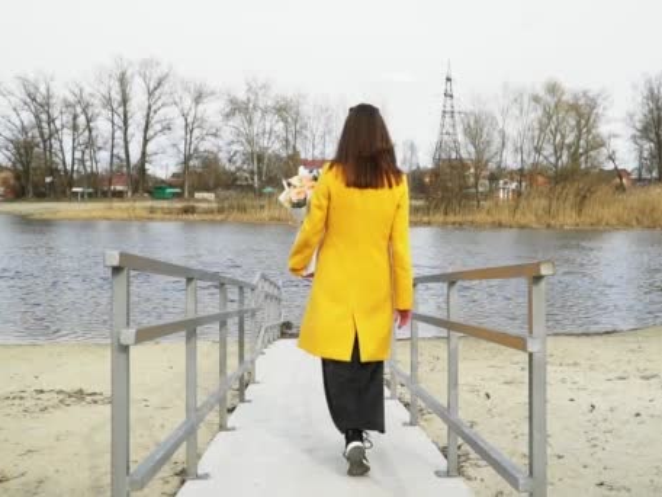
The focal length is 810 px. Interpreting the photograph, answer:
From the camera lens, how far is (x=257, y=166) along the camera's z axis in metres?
64.9

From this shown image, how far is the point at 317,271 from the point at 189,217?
146 feet

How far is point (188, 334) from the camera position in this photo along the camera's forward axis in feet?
11.3

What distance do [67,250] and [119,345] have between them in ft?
86.4

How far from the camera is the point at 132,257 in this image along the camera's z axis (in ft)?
7.89

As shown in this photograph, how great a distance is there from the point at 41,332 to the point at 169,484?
8.72 meters

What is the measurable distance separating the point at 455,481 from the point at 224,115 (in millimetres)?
62948

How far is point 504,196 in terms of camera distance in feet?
122

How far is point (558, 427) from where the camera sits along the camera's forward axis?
5408 millimetres

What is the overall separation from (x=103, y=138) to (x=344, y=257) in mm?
68198

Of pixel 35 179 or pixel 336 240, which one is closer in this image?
pixel 336 240

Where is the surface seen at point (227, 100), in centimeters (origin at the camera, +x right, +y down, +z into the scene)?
(-820, -1167, 6426)

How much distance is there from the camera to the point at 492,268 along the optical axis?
2825 millimetres

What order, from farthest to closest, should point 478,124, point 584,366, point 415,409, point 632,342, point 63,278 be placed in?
point 478,124 > point 63,278 > point 632,342 > point 584,366 > point 415,409

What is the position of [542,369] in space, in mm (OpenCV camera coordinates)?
(645, 370, 2432)

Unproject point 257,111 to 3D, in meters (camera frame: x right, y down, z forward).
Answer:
(-5.71, -10.71, 63.23)

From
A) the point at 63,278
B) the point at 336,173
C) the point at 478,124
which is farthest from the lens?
the point at 478,124

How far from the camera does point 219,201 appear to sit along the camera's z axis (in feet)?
154

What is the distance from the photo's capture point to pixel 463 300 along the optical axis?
15696mm

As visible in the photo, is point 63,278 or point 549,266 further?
point 63,278

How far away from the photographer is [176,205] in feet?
169

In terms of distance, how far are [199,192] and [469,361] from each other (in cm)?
6414

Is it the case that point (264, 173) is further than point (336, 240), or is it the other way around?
point (264, 173)
